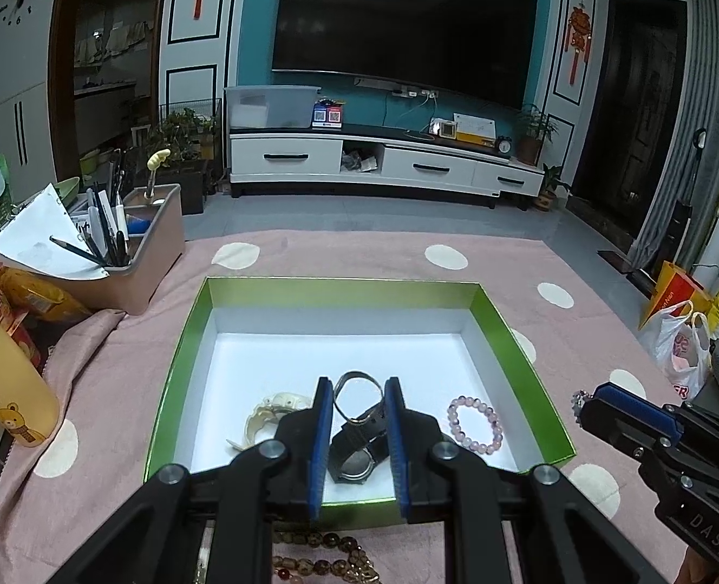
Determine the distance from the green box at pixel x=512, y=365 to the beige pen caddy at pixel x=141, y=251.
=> As the crow flies, the green box at pixel x=512, y=365 to the beige pen caddy at pixel x=141, y=251 is 0.41 meters.
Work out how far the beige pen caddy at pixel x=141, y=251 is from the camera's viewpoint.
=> Looking through the camera, the beige pen caddy at pixel x=141, y=251 is about 0.32 meters away.
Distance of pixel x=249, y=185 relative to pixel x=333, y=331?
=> The real-world distance between pixel x=333, y=331 and pixel x=249, y=185 is approximately 1.66 meters.
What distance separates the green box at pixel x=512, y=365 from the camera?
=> The camera sees the green box at pixel x=512, y=365 at a depth of 0.27 meters.
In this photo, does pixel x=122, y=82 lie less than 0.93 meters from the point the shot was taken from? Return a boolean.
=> False
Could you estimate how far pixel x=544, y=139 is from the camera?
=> The distance from the camera to pixel x=544, y=139 is 2.11 meters.
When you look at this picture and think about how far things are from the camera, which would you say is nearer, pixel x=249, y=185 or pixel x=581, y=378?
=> For pixel x=249, y=185 versus pixel x=581, y=378, closer to the camera is pixel x=581, y=378.
